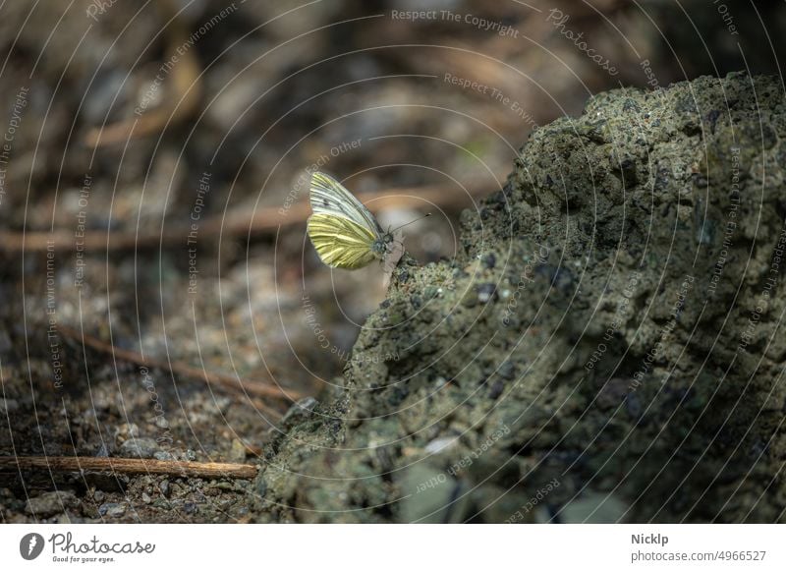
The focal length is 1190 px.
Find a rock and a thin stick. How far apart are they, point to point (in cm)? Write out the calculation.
Rock: at (51, 503), depth ≈ 35.3 cm
Thin stick: at (183, 368), depth ≈ 43.8 cm
Offset across the image ≈ 4.2 cm
Depth offset = 43.8 - 35.3 = 8.5 cm
Straight-line distance = √(offset across the image² + depth offset²) = √(4.2² + 8.5²) = 9.5 cm
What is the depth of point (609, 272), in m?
0.337
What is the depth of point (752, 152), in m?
0.338
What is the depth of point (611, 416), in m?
0.332
